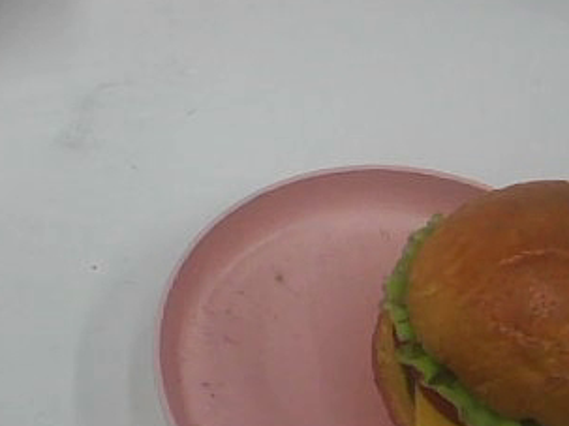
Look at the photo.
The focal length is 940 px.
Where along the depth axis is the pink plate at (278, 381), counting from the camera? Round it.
40 cm
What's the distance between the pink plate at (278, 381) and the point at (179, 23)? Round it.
26 cm
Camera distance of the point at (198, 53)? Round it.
55 cm
